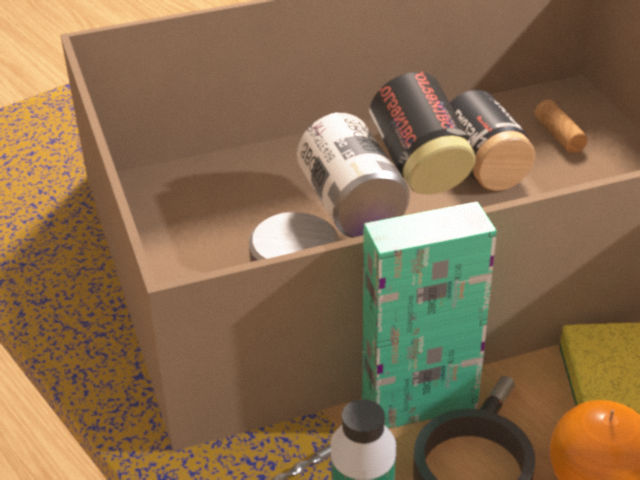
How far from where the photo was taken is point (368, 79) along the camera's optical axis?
1205mm

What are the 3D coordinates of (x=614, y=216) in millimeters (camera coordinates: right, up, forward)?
(237, 19, 880)

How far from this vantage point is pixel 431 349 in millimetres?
839

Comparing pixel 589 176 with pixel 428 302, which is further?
pixel 589 176

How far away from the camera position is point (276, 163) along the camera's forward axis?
1.174m

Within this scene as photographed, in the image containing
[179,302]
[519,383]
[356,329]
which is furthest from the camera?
[519,383]

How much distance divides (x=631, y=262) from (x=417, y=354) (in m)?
0.217

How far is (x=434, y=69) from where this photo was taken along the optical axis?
48.30 inches

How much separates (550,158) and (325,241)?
302 millimetres

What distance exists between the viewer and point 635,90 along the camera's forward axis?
3.945 feet

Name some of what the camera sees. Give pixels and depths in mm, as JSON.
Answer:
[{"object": "jar", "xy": [422, 133], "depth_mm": 965}, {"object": "cylinder", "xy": [561, 126], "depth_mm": 1180}]

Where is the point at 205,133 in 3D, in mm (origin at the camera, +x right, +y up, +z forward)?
(-123, 115, 1176)

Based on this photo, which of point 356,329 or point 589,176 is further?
point 589,176

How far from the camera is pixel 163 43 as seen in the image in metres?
1.095

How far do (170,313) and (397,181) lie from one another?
0.901 feet

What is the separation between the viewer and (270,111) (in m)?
1.187

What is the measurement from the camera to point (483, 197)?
3.677 feet

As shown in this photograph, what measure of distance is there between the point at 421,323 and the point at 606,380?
17.8cm
